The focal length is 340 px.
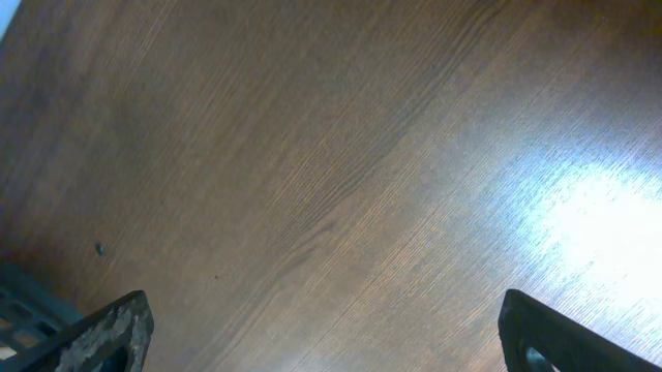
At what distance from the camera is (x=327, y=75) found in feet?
1.137

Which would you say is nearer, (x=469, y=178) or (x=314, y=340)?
(x=469, y=178)

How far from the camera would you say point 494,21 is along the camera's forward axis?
1.064ft

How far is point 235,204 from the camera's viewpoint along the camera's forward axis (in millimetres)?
376

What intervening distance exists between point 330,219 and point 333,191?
3.1 centimetres

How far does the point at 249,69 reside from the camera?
35.3 cm

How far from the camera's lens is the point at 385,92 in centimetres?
34.3

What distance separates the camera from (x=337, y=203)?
364mm

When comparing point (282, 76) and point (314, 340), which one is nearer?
point (282, 76)

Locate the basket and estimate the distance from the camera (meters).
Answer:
[25, 300], 0.398 meters

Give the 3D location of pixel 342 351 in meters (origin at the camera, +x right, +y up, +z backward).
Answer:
(0.017, -0.195, -0.390)

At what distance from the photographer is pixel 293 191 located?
0.367m

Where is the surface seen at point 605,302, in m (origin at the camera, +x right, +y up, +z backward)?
(0.296, -0.125, -0.354)

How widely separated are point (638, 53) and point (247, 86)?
383mm

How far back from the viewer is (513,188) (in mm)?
345

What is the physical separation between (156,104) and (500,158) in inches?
14.60

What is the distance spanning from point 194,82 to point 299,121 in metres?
0.121
